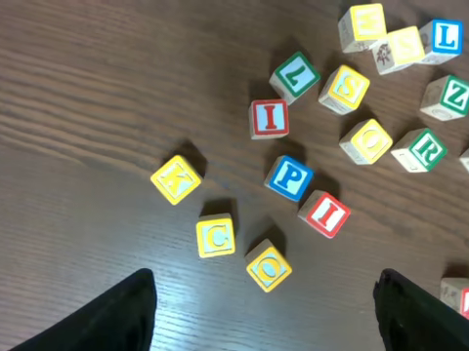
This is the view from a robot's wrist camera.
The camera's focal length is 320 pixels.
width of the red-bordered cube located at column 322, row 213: 3.7 centimeters
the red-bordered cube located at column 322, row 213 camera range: 27.3 centimeters
